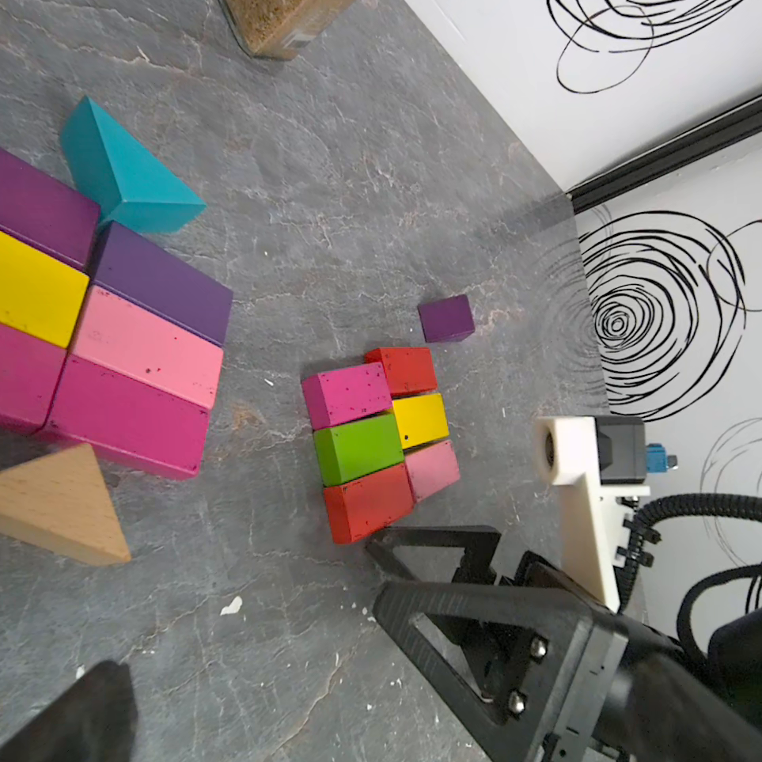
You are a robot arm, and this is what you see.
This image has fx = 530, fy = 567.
What is the remaining forward travel for the fingers to reach the tan triangle, in centimeters? No need to be exact. Answer: ~7 cm
So if I just push forward from here, do I pass within 5 cm of the tan triangle? Answer: no
